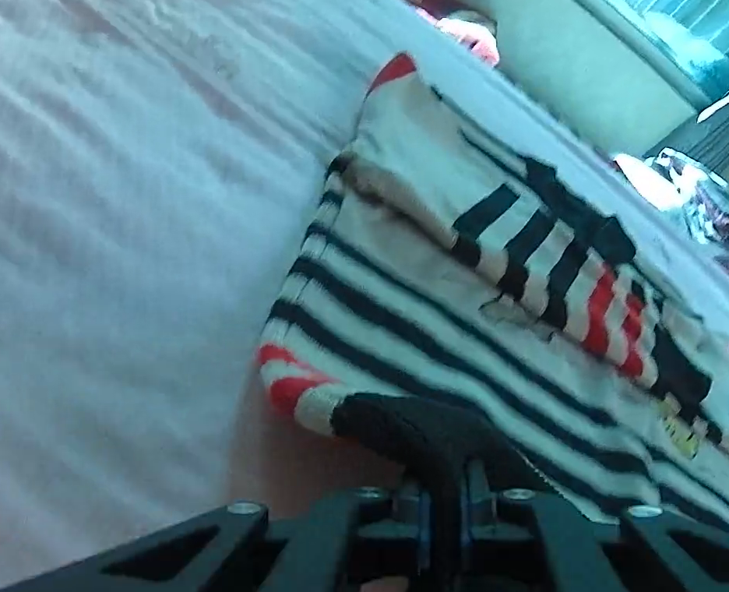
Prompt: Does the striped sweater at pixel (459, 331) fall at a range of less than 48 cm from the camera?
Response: yes

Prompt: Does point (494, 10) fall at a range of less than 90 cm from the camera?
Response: no

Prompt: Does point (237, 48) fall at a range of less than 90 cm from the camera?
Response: yes

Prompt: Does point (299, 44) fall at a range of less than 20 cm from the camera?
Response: no

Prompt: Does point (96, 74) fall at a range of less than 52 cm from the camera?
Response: yes

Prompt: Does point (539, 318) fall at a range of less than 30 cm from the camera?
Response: no

